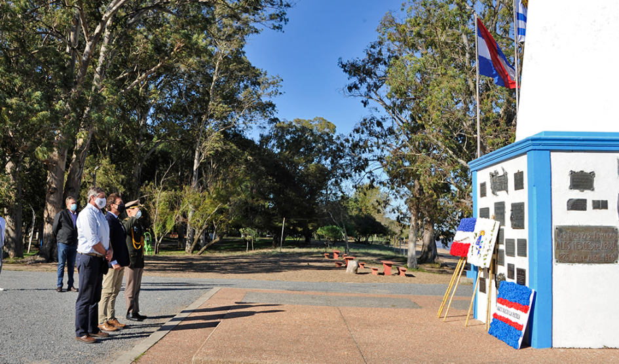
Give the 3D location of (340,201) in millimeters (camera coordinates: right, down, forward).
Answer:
(2090, 1285, 31359)

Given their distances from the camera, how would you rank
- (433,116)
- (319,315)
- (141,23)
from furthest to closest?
(141,23)
(433,116)
(319,315)

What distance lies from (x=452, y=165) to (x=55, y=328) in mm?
14175

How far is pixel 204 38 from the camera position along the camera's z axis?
21.8m

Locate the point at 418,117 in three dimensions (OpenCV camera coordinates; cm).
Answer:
(461, -272, 1989)

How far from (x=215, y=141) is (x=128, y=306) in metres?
26.7

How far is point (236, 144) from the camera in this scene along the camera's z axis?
38719 millimetres

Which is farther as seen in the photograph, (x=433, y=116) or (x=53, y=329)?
(x=433, y=116)

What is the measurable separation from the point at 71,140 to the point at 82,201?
14.2m

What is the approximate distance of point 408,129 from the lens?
66.8 ft

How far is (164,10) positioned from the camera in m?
17.9

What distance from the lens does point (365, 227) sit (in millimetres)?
52750

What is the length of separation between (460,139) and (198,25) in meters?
11.3

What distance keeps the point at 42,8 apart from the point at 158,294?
1418cm

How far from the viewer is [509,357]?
17.0ft

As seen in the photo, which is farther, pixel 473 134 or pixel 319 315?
pixel 473 134

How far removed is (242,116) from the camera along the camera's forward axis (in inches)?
1400

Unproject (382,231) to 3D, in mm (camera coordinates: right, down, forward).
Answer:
(8435, 5737, 54719)

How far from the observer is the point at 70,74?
16953 millimetres

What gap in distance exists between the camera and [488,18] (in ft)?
56.0

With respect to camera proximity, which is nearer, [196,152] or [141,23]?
[141,23]

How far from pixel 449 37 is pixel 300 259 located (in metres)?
14.1

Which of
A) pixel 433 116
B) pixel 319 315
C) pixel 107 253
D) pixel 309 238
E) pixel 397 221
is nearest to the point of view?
pixel 107 253
